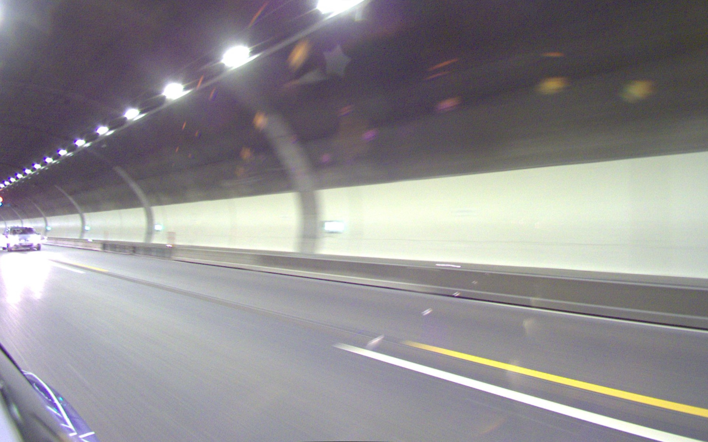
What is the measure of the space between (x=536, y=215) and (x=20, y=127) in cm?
3246

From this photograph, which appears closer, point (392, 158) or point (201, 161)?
point (392, 158)

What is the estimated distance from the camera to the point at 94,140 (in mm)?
25294

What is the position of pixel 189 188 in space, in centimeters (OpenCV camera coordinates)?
(-1078, -207, 2495)

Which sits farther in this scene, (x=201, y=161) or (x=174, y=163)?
(x=174, y=163)

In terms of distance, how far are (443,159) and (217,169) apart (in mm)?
14021

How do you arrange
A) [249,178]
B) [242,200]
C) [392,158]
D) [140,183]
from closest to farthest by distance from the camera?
[392,158]
[249,178]
[242,200]
[140,183]

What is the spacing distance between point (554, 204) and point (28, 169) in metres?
49.3

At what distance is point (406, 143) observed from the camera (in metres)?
13.3

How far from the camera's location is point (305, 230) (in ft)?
59.8

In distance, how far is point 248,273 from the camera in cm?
1085

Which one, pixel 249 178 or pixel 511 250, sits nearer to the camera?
pixel 511 250

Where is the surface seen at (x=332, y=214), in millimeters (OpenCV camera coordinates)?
(-769, -242, 17069)

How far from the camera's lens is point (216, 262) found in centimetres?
1323

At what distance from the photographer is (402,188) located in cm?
1433

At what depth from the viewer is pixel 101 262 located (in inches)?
592

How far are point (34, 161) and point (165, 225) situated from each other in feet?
57.5

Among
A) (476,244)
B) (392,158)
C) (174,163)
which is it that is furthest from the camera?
(174,163)

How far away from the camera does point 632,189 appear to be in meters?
9.72

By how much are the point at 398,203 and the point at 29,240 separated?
25.8 meters

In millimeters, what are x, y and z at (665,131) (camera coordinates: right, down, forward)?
(7738, -2100, 8992)

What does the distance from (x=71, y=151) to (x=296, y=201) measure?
74.0 feet

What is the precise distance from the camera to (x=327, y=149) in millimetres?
15694
